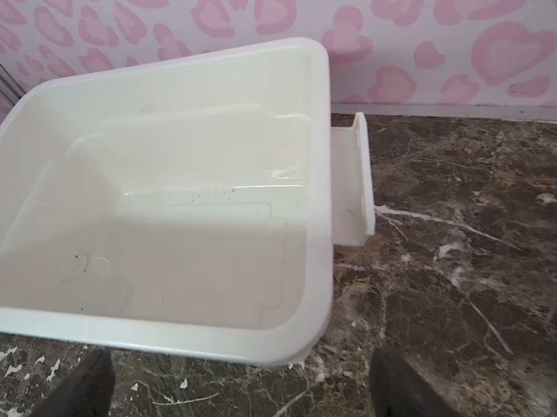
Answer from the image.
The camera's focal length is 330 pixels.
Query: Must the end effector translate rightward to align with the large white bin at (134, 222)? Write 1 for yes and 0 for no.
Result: 0
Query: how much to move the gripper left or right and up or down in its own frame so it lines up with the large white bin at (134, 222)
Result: 133 millimeters to the left and 161 millimeters down.
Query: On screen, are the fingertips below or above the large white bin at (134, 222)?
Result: Below.
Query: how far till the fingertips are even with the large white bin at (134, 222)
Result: Roughly 308 millimeters.
